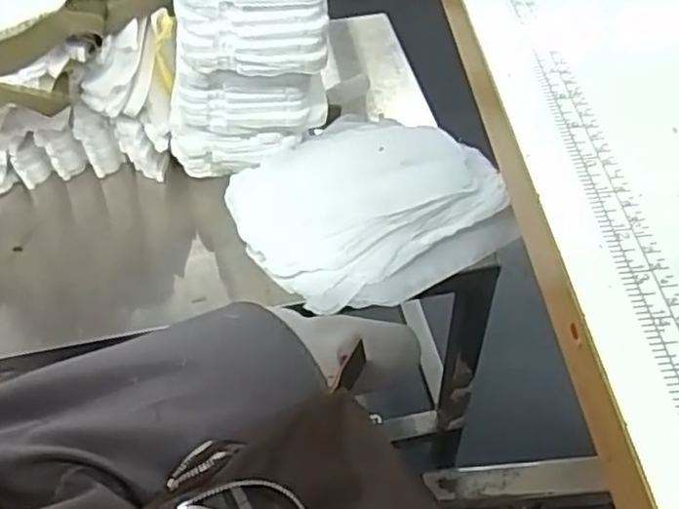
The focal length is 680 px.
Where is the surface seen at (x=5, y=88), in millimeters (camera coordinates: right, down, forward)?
(-299, -149, 606)

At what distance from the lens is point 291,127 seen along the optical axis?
68.0 cm

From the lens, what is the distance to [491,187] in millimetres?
666

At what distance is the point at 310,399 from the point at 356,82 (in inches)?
17.77

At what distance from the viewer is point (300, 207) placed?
0.663 meters

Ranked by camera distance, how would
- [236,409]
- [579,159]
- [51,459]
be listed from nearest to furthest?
1. [579,159]
2. [51,459]
3. [236,409]

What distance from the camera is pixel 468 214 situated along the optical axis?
64.9cm

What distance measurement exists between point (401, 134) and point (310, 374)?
35.0 centimetres

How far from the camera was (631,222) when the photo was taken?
0.322 m

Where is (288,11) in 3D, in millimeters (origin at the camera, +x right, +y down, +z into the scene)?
(-44, -209, 582)

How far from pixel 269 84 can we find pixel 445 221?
8.29 inches

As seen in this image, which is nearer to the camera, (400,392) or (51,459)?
(51,459)

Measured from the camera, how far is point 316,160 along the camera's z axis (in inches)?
27.84

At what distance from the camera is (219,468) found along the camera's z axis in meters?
0.389

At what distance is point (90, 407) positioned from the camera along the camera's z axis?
430 mm

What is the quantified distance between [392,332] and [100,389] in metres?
0.246

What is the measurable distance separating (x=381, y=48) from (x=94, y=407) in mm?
592

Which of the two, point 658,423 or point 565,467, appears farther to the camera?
point 565,467

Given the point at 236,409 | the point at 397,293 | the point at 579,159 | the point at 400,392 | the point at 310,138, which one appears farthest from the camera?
the point at 400,392

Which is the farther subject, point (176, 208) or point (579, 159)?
point (176, 208)

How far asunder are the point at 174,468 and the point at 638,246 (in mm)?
286

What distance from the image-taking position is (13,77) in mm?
629

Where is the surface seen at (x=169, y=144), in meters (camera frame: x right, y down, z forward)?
(-0.176, -0.113, 0.698)
